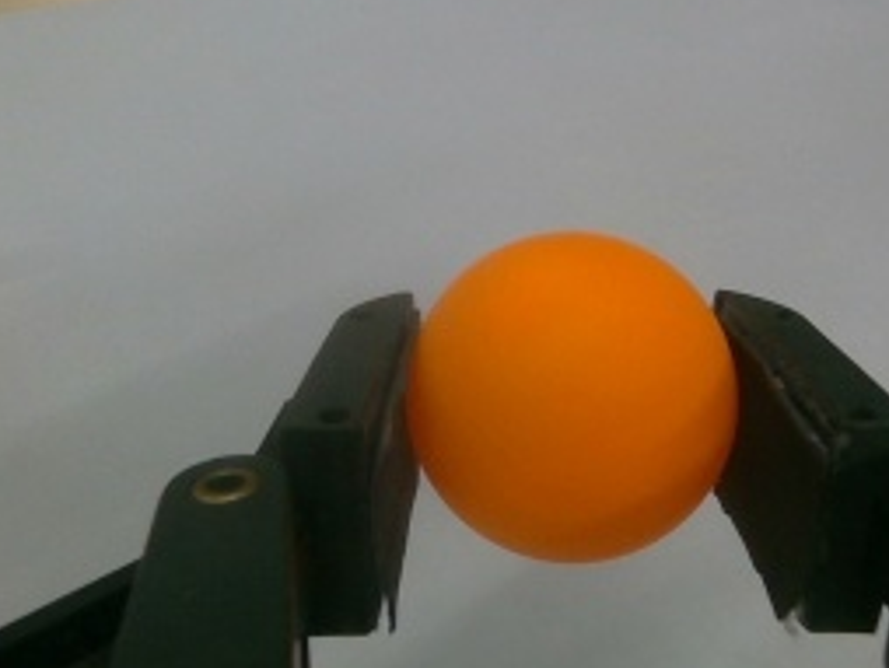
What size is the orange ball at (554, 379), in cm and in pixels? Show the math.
True size ≈ 3.3 cm
Edge pixels: (456, 281), (689, 514)
Apparent size = √((689 − 456)² + (514 − 281)²) = 330 px
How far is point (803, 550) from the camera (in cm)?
7.0
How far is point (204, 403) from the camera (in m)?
0.189
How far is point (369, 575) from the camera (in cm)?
7.2
